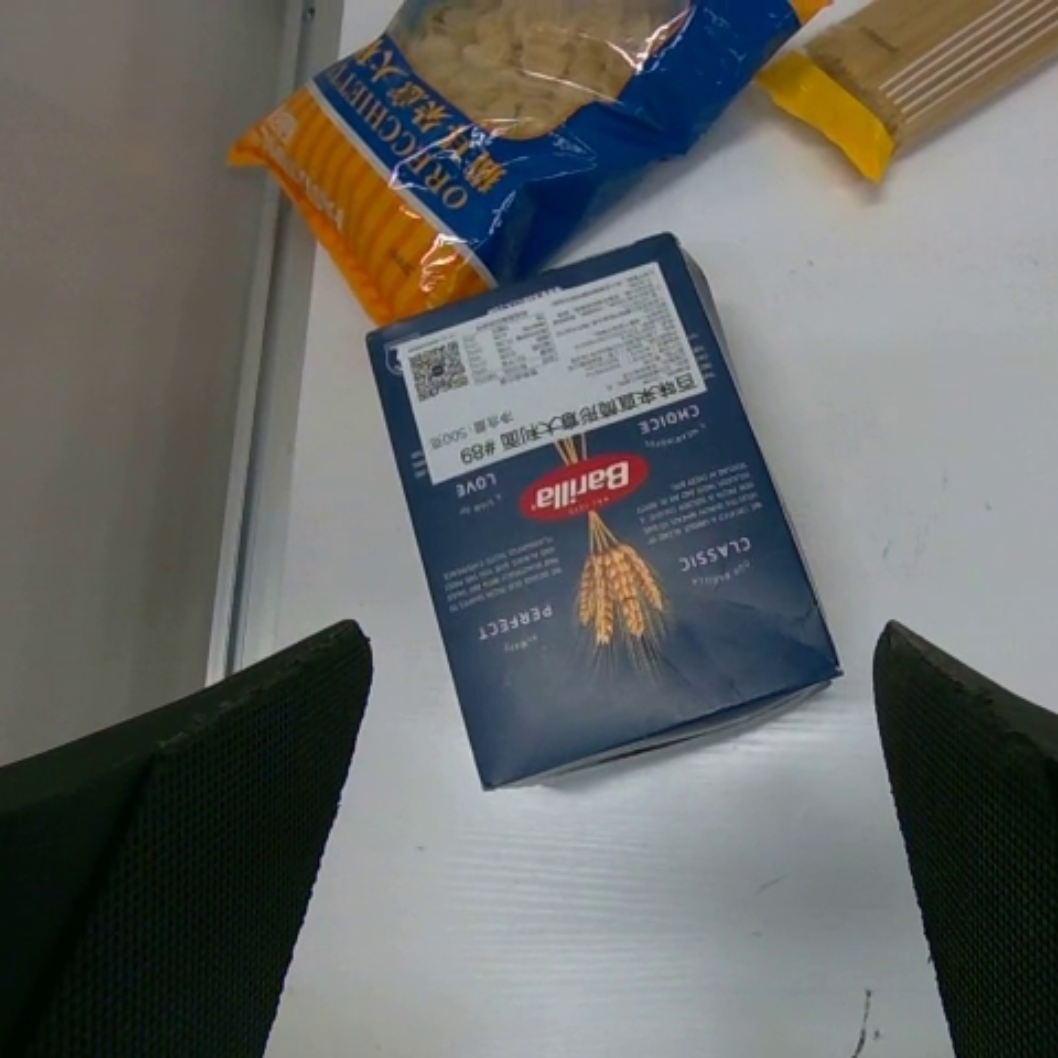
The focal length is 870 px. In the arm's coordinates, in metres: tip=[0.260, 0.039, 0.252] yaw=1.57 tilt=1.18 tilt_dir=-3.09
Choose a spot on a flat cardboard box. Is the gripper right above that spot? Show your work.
Flat cardboard box: at (596, 519)
Spot straight below the gripper: (688, 718)
Error right in the picture ≈ -0.034 m
Error up in the picture ≈ 0.074 m
Picture right, in the arm's axes = (cos(yaw), sin(yaw)) = (cos(1.57), sin(1.57)) = (0.001, 1.000)
Picture up, in the arm's axes = (-sin(yaw), cos(yaw)) = (-1.000, 0.001)
Move = error right · picture right + error up · picture up = -0.034 · (0.001, 1.000) + 0.074 · (-1.000, 0.001) = (-0.074, -0.034) m
Goal = tip + move = (0.260, 0.039) + (-0.074, -0.034) = (0.186, 0.005) m
Length of the move = √((-0.074)² + (-0.034)²) = 0.081 m
Lined up (within 0.02 m)? 0.081 ≥ 0.02, so no
